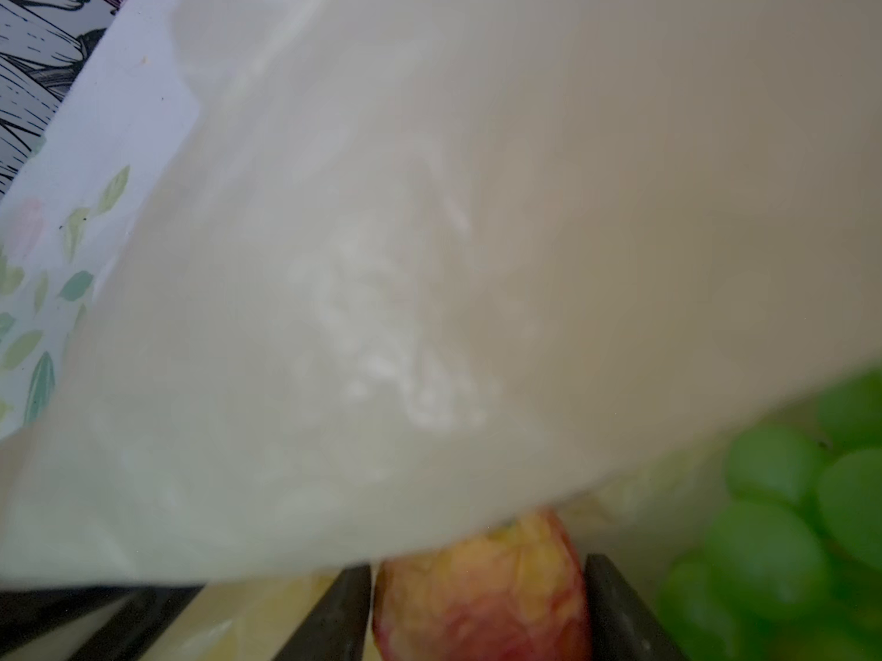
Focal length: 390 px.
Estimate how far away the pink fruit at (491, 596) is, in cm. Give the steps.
Actual span ≈ 4.1 cm
Opposite edges: (374, 596), (584, 596)
Span in the image = 584 − 374 = 210 px
Distance = focal length × actual span / span in the image = 390 × 4.1 / 210 = 7.6 cm
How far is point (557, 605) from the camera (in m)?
0.07
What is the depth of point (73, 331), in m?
0.21
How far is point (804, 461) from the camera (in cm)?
7.2
